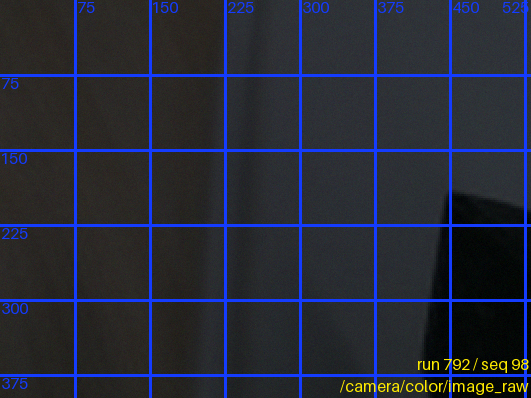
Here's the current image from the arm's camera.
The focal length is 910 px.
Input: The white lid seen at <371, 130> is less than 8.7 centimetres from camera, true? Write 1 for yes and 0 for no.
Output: 0
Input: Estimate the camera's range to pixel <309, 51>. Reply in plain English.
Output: About 15.1 centimetres.
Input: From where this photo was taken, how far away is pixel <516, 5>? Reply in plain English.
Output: Its depth is about 16.1 centimetres.
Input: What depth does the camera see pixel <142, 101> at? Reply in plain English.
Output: Close to 17.2 centimetres.
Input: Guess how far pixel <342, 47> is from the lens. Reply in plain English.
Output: 15.2 centimetres.
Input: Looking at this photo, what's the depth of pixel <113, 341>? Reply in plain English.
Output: About 15.1 centimetres.
